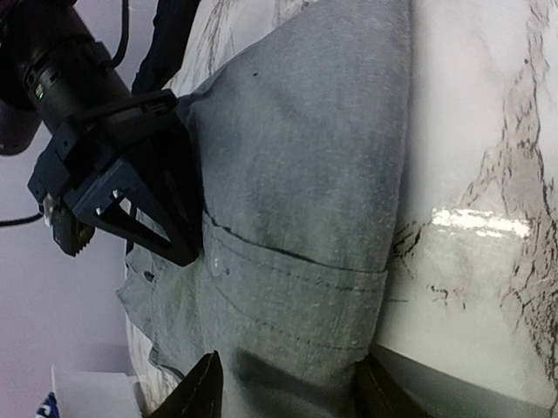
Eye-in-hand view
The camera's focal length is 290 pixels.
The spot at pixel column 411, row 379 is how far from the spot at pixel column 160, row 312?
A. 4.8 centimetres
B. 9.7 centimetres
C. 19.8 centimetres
C
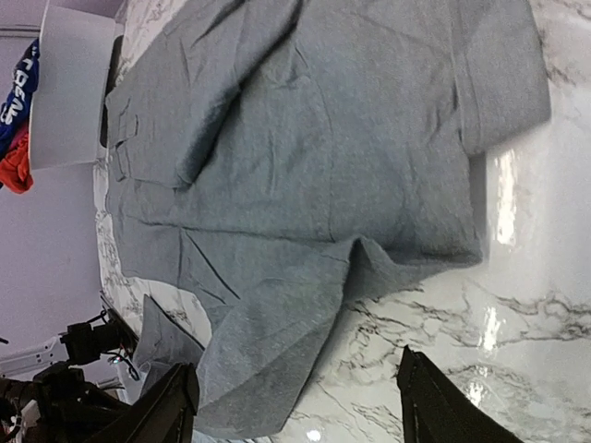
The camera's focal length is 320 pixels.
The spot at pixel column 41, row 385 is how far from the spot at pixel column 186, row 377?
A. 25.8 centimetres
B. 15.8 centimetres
A
